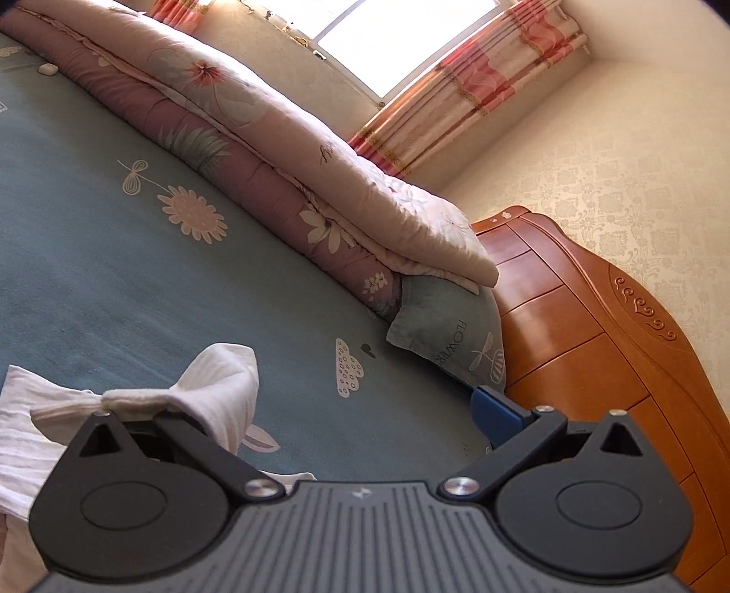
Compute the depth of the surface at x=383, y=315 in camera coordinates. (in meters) about 0.85 metres
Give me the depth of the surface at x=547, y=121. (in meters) about 1.77 metres
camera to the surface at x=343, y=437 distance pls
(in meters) about 0.48 metres
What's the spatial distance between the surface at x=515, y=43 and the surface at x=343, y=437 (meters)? about 2.54 metres
